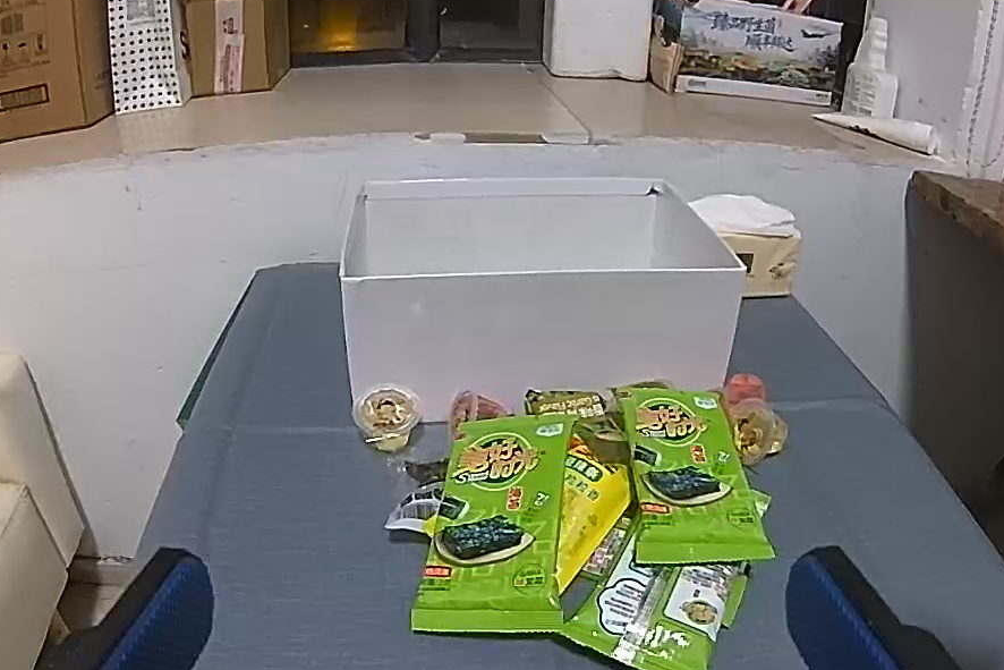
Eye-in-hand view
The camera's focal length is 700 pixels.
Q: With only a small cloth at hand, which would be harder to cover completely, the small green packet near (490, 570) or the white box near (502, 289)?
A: the white box
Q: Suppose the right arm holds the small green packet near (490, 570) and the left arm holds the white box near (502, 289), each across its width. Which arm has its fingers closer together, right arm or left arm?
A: right arm
